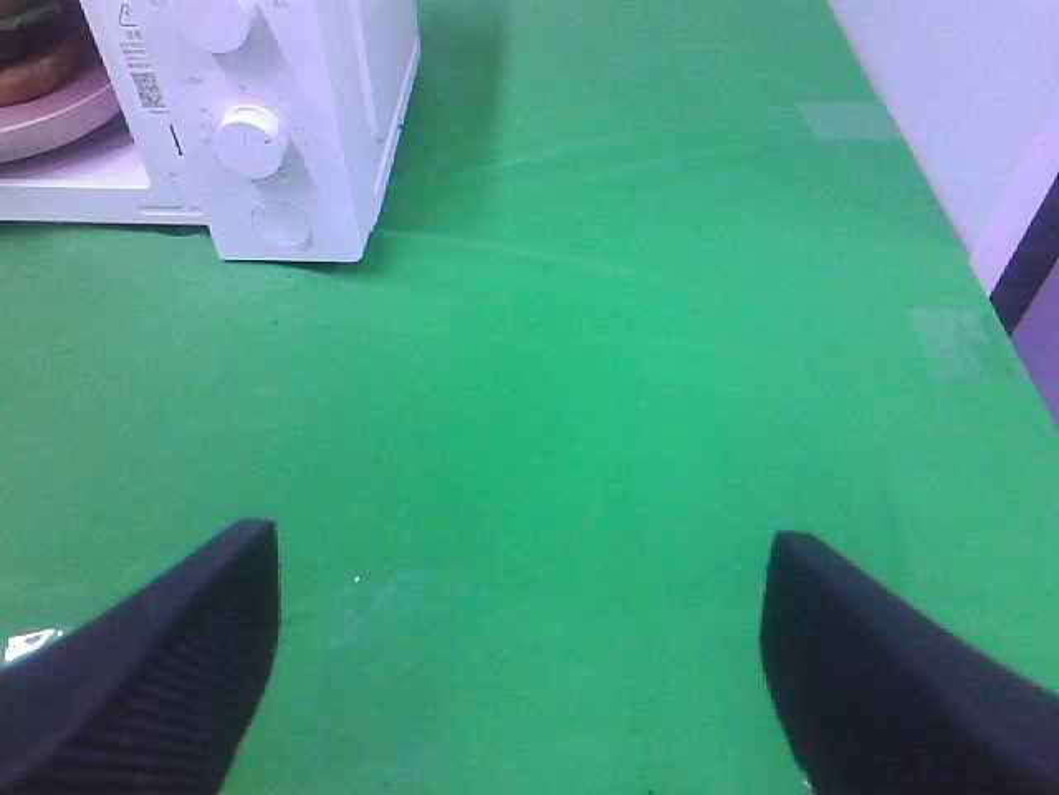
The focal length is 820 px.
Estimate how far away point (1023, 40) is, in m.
0.515
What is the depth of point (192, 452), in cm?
44.4
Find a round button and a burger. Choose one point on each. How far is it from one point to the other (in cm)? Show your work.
Round button: pixel (282, 224), depth ≈ 51.1 cm
Burger: pixel (42, 32), depth ≈ 52.8 cm
Difference across the image ≈ 19.9 cm
Depth difference = 52.8 - 51.1 = 1.7 cm
Straight-line distance = √(difference across the image² + depth difference²) = √(19.9² + 1.7²) = 20.0 cm
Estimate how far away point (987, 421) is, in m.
0.456
